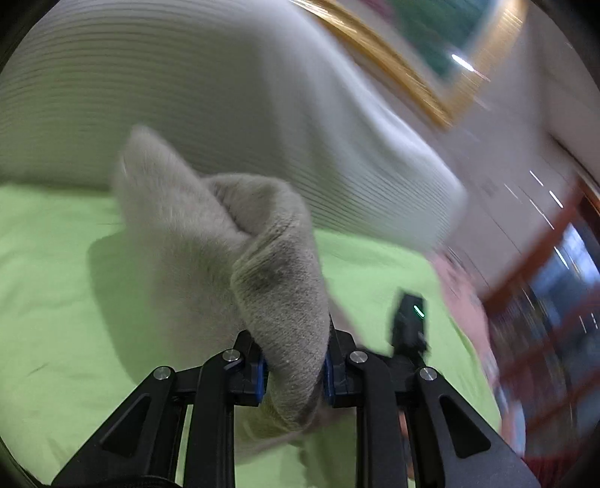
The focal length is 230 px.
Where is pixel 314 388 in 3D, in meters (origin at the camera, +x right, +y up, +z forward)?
(0.007, -0.053, 0.078)

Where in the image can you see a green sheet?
(45, 293)

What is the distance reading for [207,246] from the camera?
121 mm

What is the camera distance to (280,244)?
0.271 ft

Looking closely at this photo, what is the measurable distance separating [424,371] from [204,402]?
0.072 meters

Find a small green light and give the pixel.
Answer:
(419, 311)

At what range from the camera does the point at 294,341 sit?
0.078m

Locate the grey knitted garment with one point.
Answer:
(180, 255)

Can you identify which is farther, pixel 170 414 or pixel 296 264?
pixel 296 264

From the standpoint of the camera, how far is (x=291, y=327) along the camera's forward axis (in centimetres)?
8.0

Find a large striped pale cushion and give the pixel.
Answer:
(225,113)

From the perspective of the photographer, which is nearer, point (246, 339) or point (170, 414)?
point (170, 414)

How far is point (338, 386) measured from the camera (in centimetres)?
6.7

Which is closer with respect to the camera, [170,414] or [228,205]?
[170,414]

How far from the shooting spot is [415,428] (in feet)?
0.165

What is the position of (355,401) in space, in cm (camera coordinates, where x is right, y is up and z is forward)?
(2.0, -5.1, 6.5)

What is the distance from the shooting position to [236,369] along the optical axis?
0.235 feet

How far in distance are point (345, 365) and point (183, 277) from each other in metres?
0.106

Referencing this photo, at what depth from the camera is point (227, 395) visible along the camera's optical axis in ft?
0.191

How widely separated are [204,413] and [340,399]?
0.143ft

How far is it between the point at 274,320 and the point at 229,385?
29 millimetres
